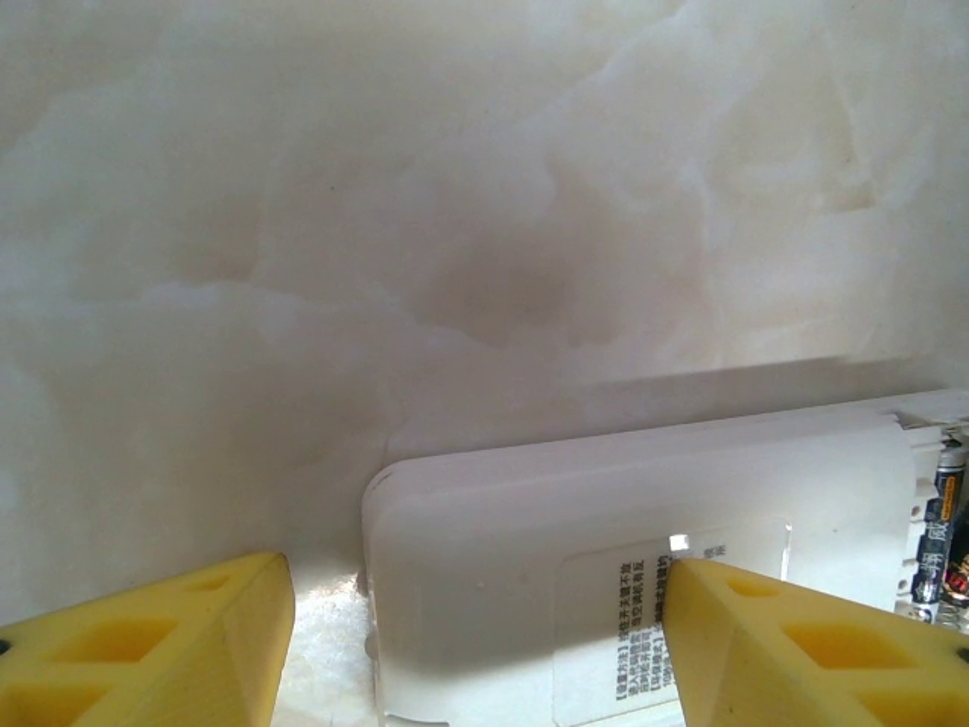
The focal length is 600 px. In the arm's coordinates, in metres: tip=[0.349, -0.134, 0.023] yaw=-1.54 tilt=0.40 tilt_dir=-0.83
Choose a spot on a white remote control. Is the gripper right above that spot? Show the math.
White remote control: at (515, 530)
Spot straight below the gripper: (479, 586)
Error right in the image ≈ 0.002 m
Error up in the image ≈ 0.013 m
Image right, in the arm's axes = (cos(yaw), sin(yaw)) = (cos(-1.54), sin(-1.54)) = (0.031, -1.000)
Image up, in the arm's axes = (-sin(yaw), cos(yaw)) = (1.000, 0.031)
Move = error right · image right + error up · image up = 0.002 · (0.031, -1.000) + 0.013 · (1.000, 0.031) = (0.013, -0.002) m
New position = tip + move = (0.349, -0.134) + (0.013, -0.002) = (0.362, -0.136) m
Length of the move = √(0.013² + (-0.002)²) = 0.013 m
Lined up (within 0.02 m)? 0.013 < 0.02, so yes
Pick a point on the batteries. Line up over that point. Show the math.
Batteries: at (942, 530)
Spot straight below the gripper: (479, 586)
Error right in the image ≈ 0.092 m
Error up in the image ≈ -0.001 m
Image right, in the arm's axes = (cos(yaw), sin(yaw)) = (cos(-1.54), sin(-1.54)) = (0.031, -1.000)
Image up, in the arm's axes = (-sin(yaw), cos(yaw)) = (1.000, 0.031)
Move = error right · image right + error up · image up = 0.092 · (0.031, -1.000) + (-0.001) · (1.000, 0.031) = (0.002, -0.092) m
New position = tip + move = (0.349, -0.134) + (0.002, -0.092) = (0.351, -0.226) m
Length of the move = √(0.002² + (-0.092)²) = 0.092 m
Lined up already (within 0.02 m)? 0.092 ≥ 0.02, so no
